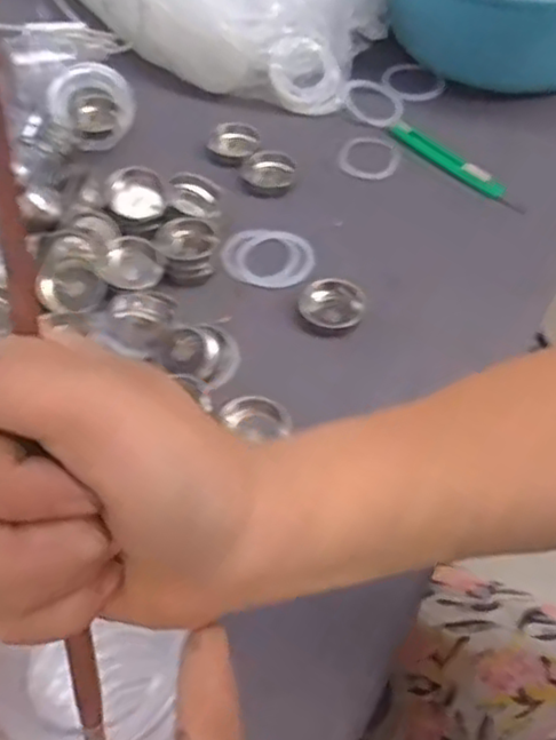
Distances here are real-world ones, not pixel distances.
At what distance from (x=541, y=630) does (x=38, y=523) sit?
1.397 feet

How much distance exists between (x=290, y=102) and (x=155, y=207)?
0.620 feet

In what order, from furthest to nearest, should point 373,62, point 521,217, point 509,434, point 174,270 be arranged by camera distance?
point 373,62 → point 521,217 → point 174,270 → point 509,434

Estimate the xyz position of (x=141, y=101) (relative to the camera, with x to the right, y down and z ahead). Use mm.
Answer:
(-120, -235, 660)

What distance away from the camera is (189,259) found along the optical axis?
56.5 centimetres

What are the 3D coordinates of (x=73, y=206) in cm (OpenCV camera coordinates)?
(-16.1, -12.8, 59.1)

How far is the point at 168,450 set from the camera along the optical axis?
0.521ft

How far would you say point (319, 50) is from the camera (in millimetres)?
690

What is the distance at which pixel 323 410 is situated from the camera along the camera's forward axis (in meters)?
0.557

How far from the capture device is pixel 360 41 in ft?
2.361

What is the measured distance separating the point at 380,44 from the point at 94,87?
0.272m

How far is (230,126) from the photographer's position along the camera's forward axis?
67.2 centimetres

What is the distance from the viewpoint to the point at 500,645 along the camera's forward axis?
488mm

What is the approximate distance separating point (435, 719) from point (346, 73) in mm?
549

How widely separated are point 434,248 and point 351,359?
0.521 feet

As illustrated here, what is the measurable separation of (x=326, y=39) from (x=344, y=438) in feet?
1.955

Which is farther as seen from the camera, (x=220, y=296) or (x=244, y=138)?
(x=244, y=138)

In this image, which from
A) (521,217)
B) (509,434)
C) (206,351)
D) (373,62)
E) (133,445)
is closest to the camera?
(133,445)

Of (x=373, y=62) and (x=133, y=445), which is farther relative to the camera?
(x=373, y=62)

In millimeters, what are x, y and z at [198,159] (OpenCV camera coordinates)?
(-70, -185, 664)

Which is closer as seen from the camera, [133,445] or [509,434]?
[133,445]

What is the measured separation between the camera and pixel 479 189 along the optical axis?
2.088ft

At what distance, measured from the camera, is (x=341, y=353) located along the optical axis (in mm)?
549
